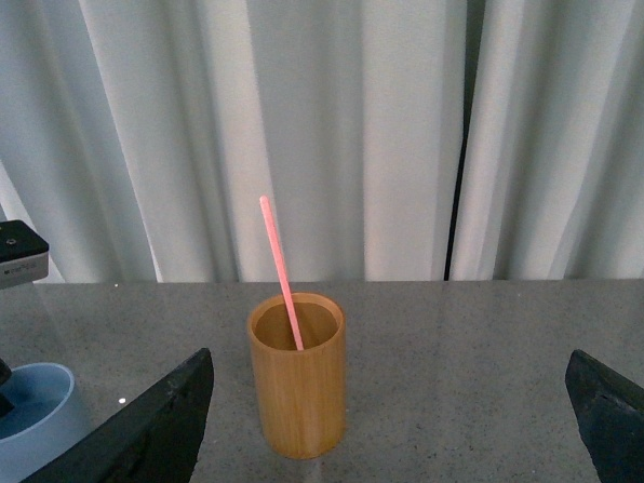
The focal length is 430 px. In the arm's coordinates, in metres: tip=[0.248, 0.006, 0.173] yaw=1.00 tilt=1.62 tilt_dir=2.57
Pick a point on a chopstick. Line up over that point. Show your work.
Chopstick: at (279, 270)
Spot straight below the gripper: below the image
Offset right in the image ≈ -0.070 m
Offset up in the image ≈ 0.256 m
Image right, in the arm's axes = (cos(yaw), sin(yaw)) = (cos(1.00), sin(1.00)) = (0.540, 0.841)
Image up, in the arm's axes = (-sin(yaw), cos(yaw)) = (-0.841, 0.540)
Move = offset right × image right + offset up × image up = -0.070 × (0.540, 0.841) + 0.256 × (-0.841, 0.540) = (-0.253, 0.079) m
New position = tip + move = (0.248, 0.006) + (-0.253, 0.079) = (-0.005, 0.085) m
Distance to move = √((-0.253)² + 0.079²) = 0.265 m
Lined up before the move (within 0.02 m)? 0.265 ≥ 0.02, so no
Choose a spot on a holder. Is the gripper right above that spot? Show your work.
Holder: at (297, 400)
Spot straight below the gripper: below the image
Offset right in the image ≈ -0.052 m
Offset up in the image ≈ 0.181 m
Image right, in the arm's axes = (cos(yaw), sin(yaw)) = (cos(1.00), sin(1.00)) = (0.540, 0.841)
Image up, in the arm's axes = (-sin(yaw), cos(yaw)) = (-0.841, 0.540)
Move = offset right × image right + offset up × image up = -0.052 × (0.540, 0.841) + 0.181 × (-0.841, 0.540) = (-0.180, 0.054) m
New position = tip + move = (0.248, 0.006) + (-0.180, 0.054) = (0.068, 0.060) m
Distance to move = √((-0.180)² + 0.054²) = 0.188 m
Lined up (within 0.02 m)? 0.188 ≥ 0.02, so no
